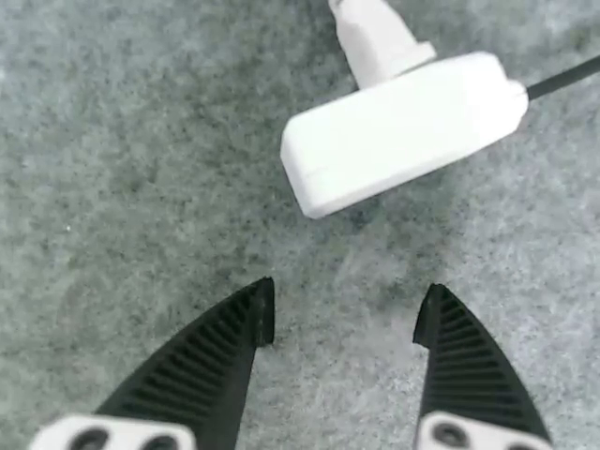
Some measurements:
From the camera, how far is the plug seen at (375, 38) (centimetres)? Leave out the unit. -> 9.5
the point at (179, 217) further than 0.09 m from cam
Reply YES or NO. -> YES
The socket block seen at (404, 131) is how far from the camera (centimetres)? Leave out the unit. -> 8.6
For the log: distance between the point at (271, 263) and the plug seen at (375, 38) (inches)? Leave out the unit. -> 2.7
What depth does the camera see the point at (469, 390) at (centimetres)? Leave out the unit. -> 8.6
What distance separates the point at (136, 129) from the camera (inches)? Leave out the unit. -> 4.6
